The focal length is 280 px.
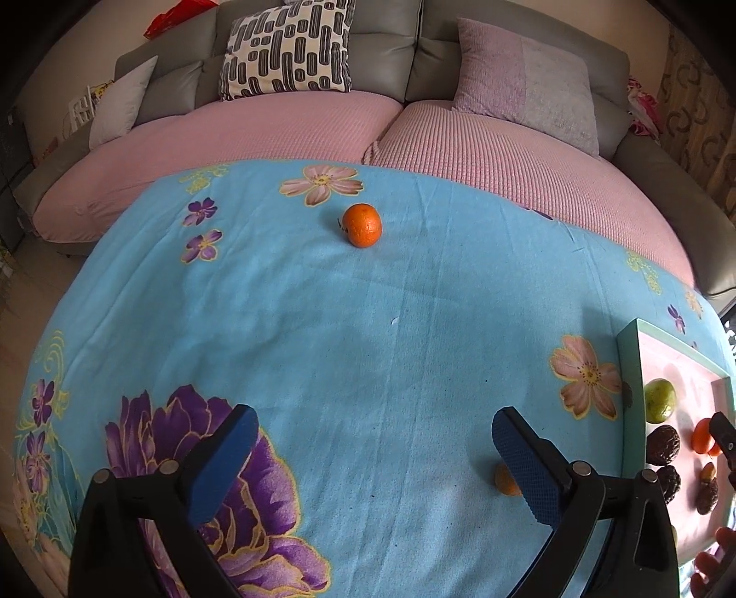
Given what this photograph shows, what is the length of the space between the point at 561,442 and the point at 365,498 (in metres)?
0.135

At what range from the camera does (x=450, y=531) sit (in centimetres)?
12.2

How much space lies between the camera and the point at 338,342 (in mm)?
182

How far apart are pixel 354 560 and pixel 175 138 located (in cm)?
74.9

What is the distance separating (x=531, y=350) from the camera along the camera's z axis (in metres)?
0.186

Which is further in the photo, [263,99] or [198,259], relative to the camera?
[263,99]

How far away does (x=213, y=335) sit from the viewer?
177 millimetres

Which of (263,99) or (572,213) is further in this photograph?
(263,99)

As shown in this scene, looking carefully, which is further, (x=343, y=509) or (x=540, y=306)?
(x=540, y=306)

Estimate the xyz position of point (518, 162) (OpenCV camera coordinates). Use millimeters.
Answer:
(231, -257, 352)

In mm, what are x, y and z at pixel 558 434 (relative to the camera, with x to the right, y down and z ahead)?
(127, 75, 152)

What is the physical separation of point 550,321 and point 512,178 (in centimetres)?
25.1

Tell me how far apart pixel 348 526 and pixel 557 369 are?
17.8 centimetres

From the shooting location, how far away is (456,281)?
21.4 centimetres

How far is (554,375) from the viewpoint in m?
0.176

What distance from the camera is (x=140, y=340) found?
0.165 meters

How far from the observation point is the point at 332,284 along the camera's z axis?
206 mm
